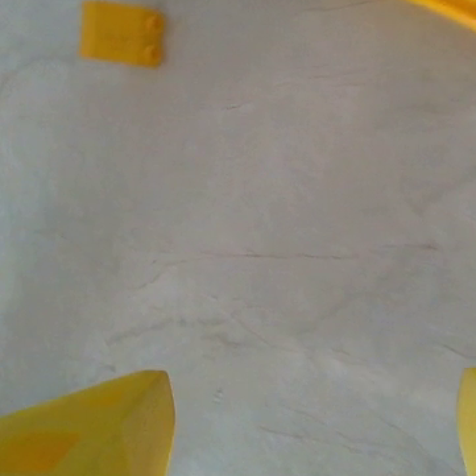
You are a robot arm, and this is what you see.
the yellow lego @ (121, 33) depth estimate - 0.290 meters
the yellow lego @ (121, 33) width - 0.044 meters
